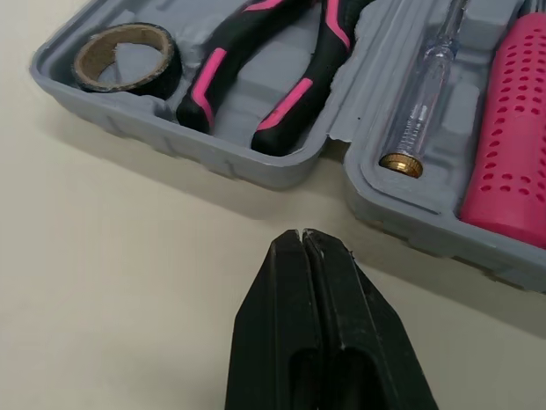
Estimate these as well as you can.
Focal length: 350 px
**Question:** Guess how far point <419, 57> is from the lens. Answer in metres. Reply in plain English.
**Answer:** Seen from the camera, point <419, 57> lies at a depth of 0.135 metres.

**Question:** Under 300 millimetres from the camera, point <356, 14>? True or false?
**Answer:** true

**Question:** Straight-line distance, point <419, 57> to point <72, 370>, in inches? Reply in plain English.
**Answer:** The straight-line distance between point <419, 57> and point <72, 370> is 6.3 inches.

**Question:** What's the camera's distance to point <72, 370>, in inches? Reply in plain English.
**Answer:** Measured from the camera, point <72, 370> is 3.9 inches away.

